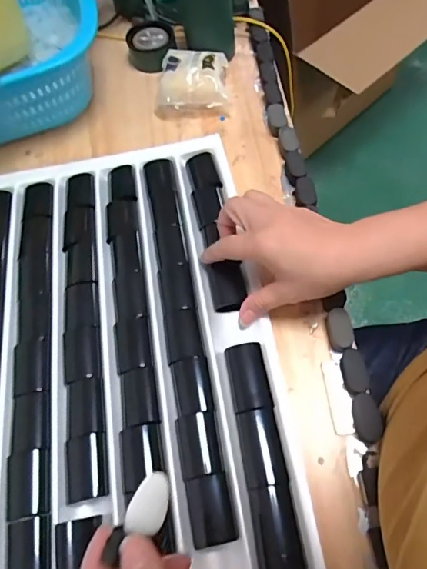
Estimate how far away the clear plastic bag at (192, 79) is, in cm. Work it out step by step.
Edges: (157, 97), (228, 97)
Real size ≈ 8.7 cm
Size in the image = 228 - 157 = 71 px
Focal length ≈ 460 px
Distance = focal length * real size / size in the image = 460 * 8.7 / 71 = 56.4 cm
